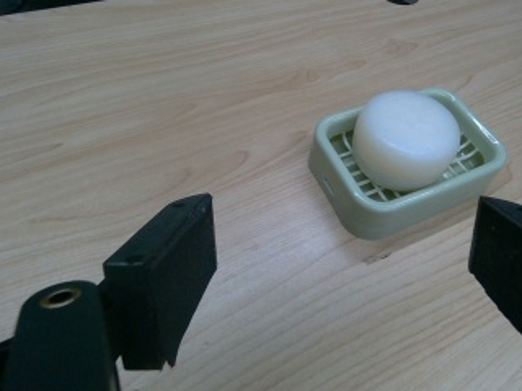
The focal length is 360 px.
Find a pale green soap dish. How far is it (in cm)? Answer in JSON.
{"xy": [406, 202], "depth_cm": 21.2}
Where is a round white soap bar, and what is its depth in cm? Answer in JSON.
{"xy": [405, 139], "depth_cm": 21.1}
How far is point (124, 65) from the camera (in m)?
0.30
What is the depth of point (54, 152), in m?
0.24
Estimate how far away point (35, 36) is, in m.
0.31
